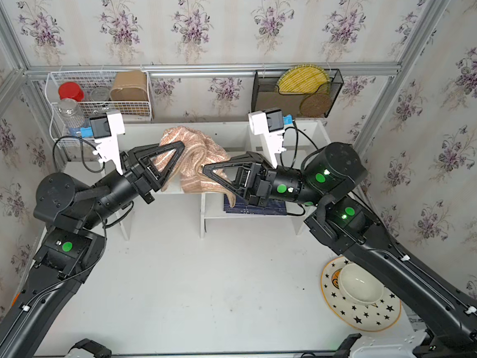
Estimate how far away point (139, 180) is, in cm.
44.8
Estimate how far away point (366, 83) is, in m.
1.036
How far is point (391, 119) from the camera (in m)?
1.059
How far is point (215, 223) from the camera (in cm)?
103.7
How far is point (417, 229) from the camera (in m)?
0.956
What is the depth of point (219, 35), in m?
0.917
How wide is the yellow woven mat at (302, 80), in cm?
12.7
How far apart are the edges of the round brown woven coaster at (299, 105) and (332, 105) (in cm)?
10.6
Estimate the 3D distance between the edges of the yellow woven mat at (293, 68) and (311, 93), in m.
0.105
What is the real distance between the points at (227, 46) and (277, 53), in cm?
16.1
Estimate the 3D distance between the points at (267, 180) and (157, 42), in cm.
68.4
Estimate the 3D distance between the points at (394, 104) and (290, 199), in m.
0.817
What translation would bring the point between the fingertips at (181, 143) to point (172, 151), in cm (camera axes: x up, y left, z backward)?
-1.4, 1.4, 0.7
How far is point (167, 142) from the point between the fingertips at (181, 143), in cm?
2.4
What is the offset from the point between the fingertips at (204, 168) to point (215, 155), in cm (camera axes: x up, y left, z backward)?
2.1, -1.8, 0.1
